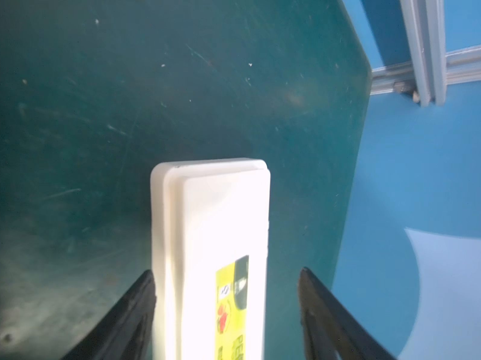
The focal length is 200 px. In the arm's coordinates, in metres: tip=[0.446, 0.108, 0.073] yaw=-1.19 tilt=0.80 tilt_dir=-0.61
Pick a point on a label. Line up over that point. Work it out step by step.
Label: at (232, 274)
Spot straight below the gripper: (196, 267)
Error right in the image ≈ 0.028 m
Error up in the image ≈ -0.013 m
Image right, in the arm's axes = (cos(yaw), sin(yaw)) = (cos(-1.19), sin(-1.19)) = (0.372, -0.928)
Image up, in the arm's axes = (-sin(yaw), cos(yaw)) = (0.928, 0.372)
Move = error right · image right + error up · image up = 0.028 · (0.372, -0.928) + (-0.013) · (0.928, 0.372) = (-0.002, -0.031) m
Goal = tip + move = (0.446, 0.108) + (-0.002, -0.031) = (0.444, 0.077) m
Distance to move = √((-0.002)² + (-0.031)²) = 0.031 m
Lined up to begin with (within 0.02 m)? 0.031 ≥ 0.02, so no
